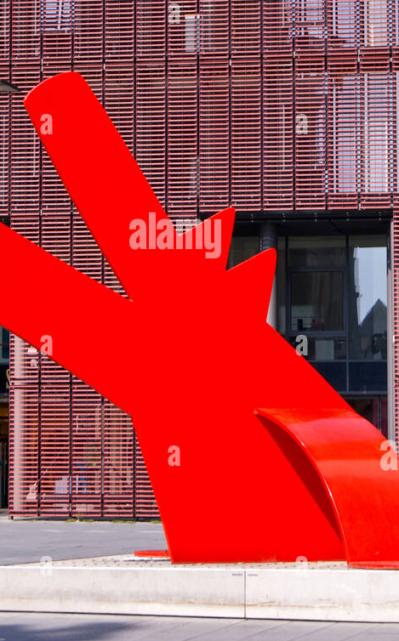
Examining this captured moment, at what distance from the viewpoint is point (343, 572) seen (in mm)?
13646

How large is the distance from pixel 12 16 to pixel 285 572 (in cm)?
2100

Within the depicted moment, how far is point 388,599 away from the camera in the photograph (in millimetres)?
13471

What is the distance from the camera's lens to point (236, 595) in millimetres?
13904

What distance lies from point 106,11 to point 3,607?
1969 centimetres

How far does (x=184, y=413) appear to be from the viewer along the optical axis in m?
14.4

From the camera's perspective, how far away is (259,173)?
102ft

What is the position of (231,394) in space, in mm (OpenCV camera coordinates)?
(313, 721, 14442)

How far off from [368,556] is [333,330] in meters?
20.0

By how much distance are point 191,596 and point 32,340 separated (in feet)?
9.52

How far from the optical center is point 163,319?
14.5 metres

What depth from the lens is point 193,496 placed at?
14.4 meters

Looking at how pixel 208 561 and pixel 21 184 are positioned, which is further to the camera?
pixel 21 184

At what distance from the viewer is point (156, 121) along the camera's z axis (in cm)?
3145

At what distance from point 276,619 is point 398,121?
60.4ft

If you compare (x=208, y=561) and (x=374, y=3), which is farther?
(x=374, y=3)

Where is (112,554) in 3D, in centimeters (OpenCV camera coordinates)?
(-122, 328, 2090)

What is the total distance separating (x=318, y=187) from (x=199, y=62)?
12.2ft

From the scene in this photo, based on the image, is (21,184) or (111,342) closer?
(111,342)

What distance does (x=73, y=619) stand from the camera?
1403cm

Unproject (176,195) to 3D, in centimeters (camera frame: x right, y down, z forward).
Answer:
(-49, -266, 3145)
